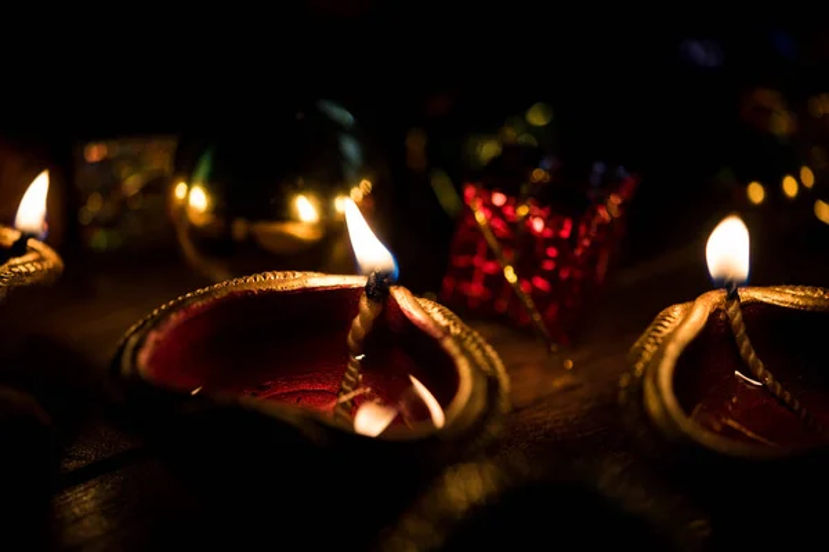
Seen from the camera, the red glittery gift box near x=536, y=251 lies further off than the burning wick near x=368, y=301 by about 5.8 cm.
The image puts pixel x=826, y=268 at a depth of 30.2 cm.
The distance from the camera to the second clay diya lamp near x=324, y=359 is 23.8 cm.
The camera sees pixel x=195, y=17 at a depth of 34.5 cm.
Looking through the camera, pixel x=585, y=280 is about 27.2 cm away.
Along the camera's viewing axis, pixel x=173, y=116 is 34.7 cm out.
